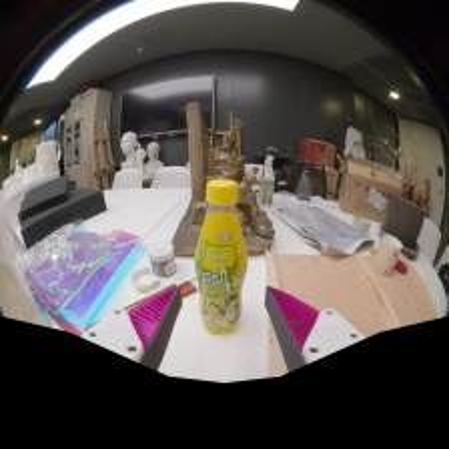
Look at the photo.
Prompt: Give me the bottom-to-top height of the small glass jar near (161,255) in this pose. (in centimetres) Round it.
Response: Its top is 6 centimetres up.

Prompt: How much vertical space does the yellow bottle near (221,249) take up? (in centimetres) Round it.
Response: Its top is 22 centimetres up.

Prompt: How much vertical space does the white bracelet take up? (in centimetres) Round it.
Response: It stands 2 centimetres high.

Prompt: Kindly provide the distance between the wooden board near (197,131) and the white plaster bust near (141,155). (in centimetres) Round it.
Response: About 203 centimetres, straight-line.

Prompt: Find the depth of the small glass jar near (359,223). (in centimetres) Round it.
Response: Depth: 53 centimetres.

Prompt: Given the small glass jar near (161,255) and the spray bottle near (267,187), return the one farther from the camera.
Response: The more distant is the spray bottle.

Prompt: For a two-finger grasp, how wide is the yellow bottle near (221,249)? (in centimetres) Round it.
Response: Around 5 centimetres across.

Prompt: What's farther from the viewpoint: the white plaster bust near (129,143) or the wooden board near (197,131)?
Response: The white plaster bust is further.

